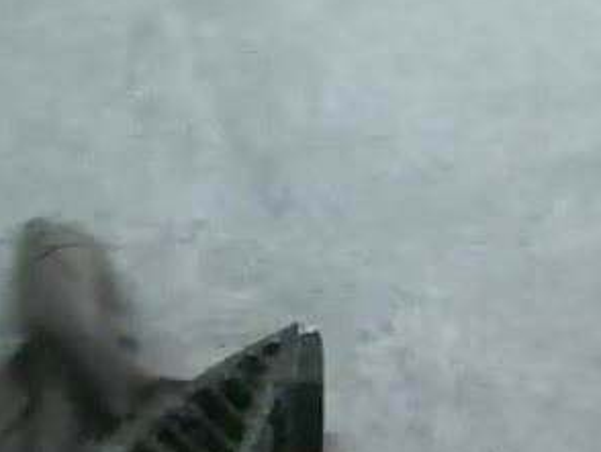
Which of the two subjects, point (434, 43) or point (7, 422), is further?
point (434, 43)

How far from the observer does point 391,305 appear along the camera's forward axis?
368mm

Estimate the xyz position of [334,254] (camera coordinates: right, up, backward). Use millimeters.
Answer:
(14, -11, -371)

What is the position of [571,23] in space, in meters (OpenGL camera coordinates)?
(0.132, 0.099, -0.442)

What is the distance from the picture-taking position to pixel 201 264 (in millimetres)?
360

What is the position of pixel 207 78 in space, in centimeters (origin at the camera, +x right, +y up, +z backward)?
(-3.9, 6.2, -39.2)

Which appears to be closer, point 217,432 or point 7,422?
point 217,432

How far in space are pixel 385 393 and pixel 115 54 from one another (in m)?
0.176

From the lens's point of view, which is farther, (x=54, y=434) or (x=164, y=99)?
(x=164, y=99)

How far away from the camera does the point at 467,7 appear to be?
0.434m

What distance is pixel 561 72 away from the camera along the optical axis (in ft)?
1.408

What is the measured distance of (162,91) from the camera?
1.265 ft

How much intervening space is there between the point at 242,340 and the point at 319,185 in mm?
74

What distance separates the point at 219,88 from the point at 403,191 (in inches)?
3.47

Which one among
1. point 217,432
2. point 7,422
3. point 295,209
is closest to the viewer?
point 217,432

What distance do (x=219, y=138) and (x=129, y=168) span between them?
0.038 m

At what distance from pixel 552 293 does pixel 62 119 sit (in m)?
0.211

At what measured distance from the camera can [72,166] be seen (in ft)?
1.200

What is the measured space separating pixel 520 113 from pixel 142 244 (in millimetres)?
180

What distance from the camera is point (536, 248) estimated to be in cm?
39.0

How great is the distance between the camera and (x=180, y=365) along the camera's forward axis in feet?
1.126

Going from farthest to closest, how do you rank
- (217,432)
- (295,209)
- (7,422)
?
(295,209), (7,422), (217,432)

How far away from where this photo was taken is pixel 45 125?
0.371 m
